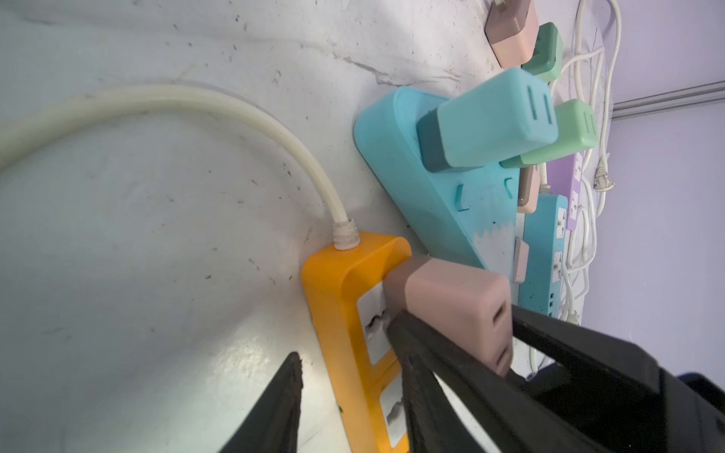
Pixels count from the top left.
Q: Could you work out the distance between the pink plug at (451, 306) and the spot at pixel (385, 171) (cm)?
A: roughly 7.4 cm
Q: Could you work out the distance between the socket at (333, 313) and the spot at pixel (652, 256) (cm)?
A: roughly 84.0 cm
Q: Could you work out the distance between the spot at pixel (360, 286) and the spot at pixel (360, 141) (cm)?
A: roughly 7.1 cm
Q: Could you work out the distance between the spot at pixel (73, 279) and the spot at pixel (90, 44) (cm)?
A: roughly 6.8 cm
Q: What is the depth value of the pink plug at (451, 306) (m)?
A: roughly 0.094 m
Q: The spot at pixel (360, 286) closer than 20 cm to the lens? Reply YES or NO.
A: YES
